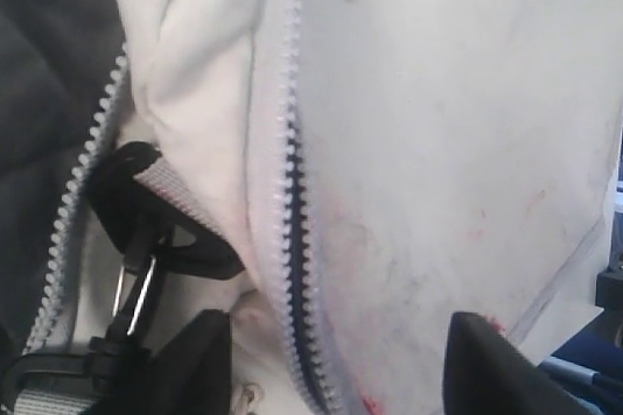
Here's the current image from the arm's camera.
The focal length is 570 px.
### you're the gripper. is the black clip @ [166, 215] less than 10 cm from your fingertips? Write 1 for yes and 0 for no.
1

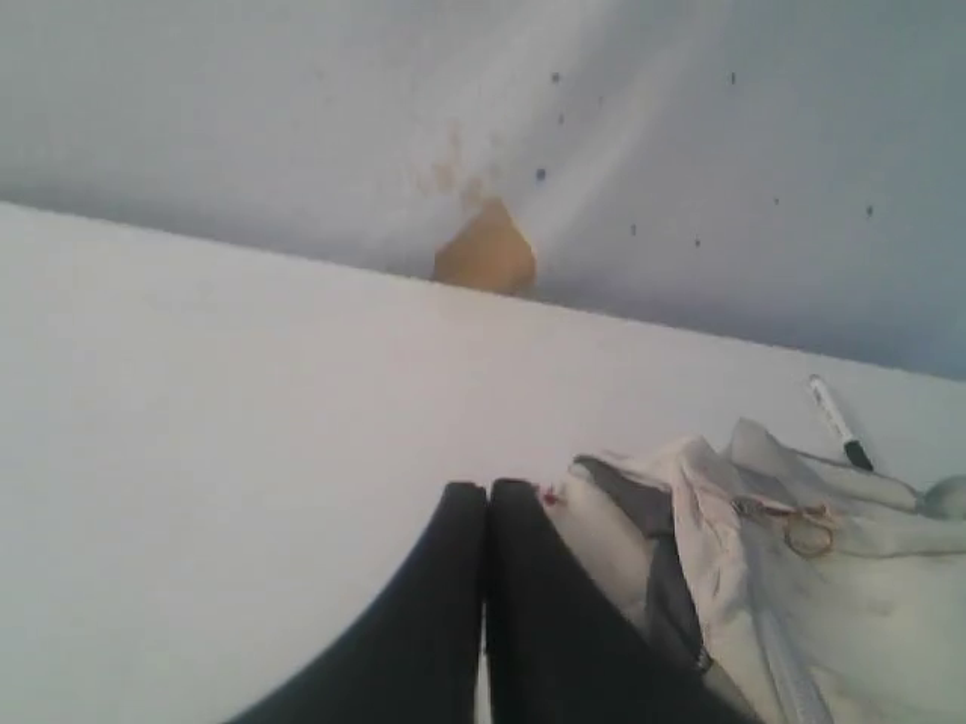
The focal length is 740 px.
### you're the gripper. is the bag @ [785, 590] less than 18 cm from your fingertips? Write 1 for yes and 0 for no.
0

